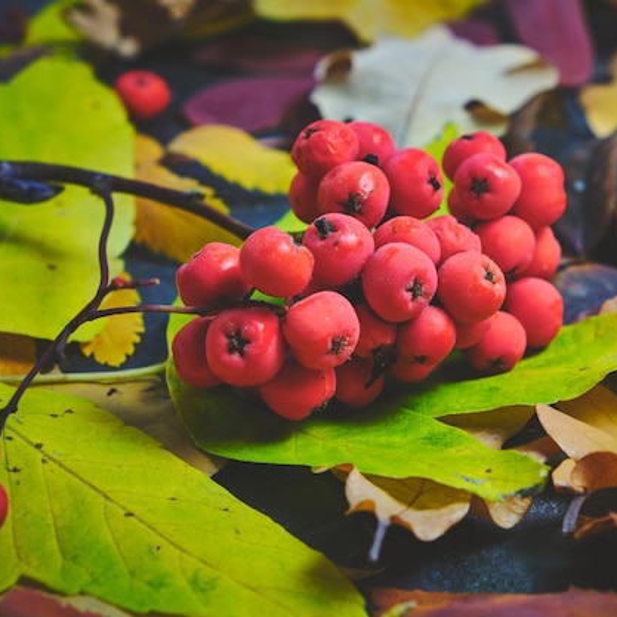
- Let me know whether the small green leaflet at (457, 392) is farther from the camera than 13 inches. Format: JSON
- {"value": false}
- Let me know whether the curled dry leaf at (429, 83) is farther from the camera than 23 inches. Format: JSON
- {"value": false}
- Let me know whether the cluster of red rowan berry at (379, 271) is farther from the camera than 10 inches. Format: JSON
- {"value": false}
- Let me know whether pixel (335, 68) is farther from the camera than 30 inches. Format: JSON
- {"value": false}
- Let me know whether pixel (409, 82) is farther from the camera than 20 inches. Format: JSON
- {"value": false}
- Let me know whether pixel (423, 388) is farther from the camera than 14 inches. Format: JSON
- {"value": false}
